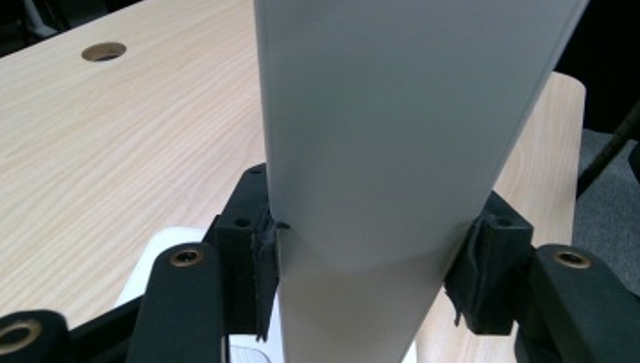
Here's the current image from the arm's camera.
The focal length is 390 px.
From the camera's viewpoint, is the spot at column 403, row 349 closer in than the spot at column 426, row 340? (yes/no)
yes

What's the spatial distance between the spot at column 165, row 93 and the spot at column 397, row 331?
approx. 364 mm

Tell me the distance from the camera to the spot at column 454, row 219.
approx. 82 mm

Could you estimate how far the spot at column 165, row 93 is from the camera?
approx. 400 mm

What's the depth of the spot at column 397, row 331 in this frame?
approx. 116 mm

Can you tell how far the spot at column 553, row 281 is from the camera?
approx. 64 mm

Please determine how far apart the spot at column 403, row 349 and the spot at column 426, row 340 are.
approx. 113 mm

